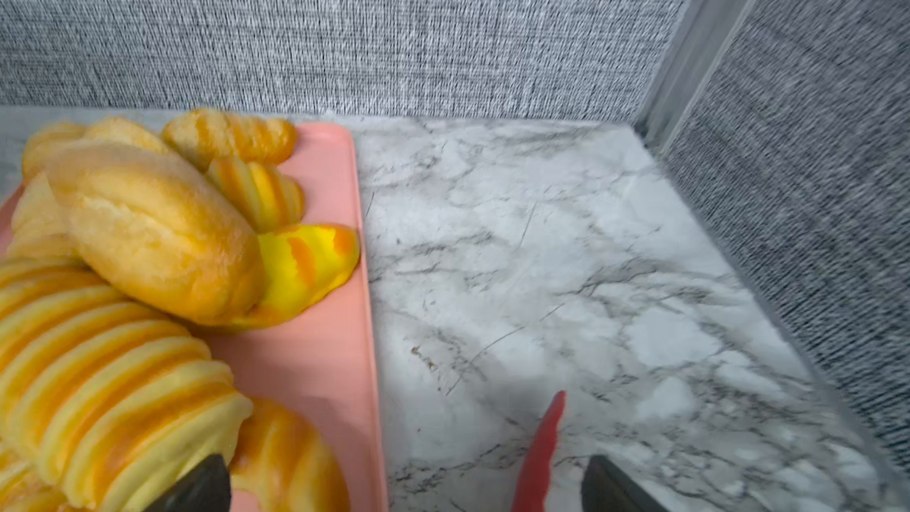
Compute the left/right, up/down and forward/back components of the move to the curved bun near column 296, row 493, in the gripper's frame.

0.044 m left, 0.054 m down and 0.033 m forward

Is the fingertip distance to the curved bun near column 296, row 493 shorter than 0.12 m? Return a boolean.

True

